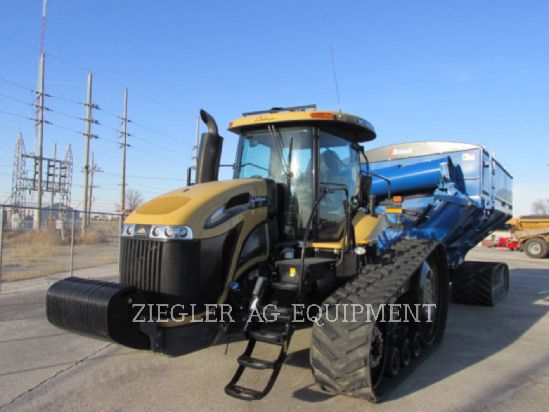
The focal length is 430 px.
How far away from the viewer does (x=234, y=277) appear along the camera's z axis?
13.4 feet

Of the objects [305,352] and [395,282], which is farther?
[305,352]

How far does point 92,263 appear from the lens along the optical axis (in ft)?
42.0

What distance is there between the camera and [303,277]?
391cm

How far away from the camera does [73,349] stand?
521 centimetres

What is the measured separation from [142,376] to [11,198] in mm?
44055

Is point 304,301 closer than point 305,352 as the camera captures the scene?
Yes

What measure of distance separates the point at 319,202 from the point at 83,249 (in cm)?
1165

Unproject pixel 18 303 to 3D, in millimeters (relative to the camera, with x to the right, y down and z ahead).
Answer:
(-4345, 1657, 7310)

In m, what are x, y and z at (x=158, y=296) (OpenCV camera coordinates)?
(-0.98, 0.76, 3.62)

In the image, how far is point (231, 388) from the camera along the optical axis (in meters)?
3.52

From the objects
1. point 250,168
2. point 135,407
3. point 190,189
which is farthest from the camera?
point 250,168

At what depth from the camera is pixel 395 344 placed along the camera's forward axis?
14.7ft

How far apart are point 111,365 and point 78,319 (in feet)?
4.96

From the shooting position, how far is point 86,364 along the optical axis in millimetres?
4741

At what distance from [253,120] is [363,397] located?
9.85 ft

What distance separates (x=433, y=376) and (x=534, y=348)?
202 cm

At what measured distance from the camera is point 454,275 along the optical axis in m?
8.64

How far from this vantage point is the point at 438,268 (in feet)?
19.7

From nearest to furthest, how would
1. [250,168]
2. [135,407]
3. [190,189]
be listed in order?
[135,407] → [190,189] → [250,168]

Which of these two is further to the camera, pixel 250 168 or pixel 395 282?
pixel 250 168

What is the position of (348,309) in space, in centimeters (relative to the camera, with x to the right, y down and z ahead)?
(65, 90, 378)

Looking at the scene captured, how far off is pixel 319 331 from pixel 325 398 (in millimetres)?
644
